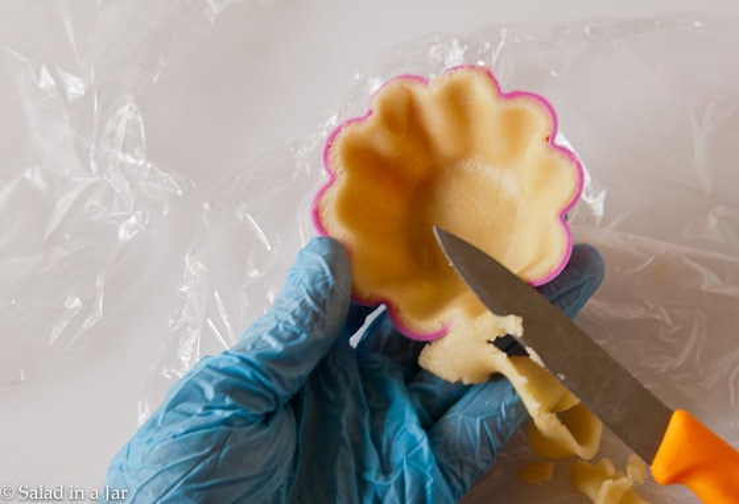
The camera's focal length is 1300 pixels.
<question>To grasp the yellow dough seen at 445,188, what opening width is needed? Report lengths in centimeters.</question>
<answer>Maybe 6.8 cm.</answer>
